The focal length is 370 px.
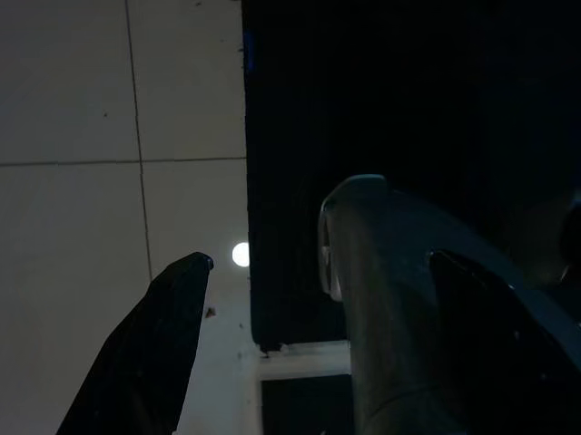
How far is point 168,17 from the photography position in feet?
1.790

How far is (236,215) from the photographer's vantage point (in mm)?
592

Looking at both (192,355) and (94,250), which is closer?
(192,355)

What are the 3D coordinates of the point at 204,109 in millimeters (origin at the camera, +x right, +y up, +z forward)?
(-137, 166, 568)

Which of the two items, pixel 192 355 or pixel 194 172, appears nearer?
pixel 192 355

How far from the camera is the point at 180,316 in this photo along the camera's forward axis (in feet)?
0.286

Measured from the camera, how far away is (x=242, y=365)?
0.623m

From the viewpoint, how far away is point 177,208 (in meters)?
0.588

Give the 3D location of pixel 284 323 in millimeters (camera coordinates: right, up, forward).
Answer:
(-15, -177, 613)

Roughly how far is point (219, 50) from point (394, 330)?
0.539m

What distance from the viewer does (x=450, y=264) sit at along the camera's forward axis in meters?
0.098

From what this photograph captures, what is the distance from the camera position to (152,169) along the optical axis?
579 mm

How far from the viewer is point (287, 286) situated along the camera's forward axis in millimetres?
604

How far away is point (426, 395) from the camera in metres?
0.094

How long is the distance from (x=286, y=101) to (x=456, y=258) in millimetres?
504

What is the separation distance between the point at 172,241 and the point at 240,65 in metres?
0.294

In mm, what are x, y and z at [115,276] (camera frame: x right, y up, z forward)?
(-291, -98, 602)

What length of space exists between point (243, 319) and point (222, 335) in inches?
1.75

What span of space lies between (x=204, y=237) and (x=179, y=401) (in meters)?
0.519

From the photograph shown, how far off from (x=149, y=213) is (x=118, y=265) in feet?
0.333

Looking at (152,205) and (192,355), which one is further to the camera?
(152,205)
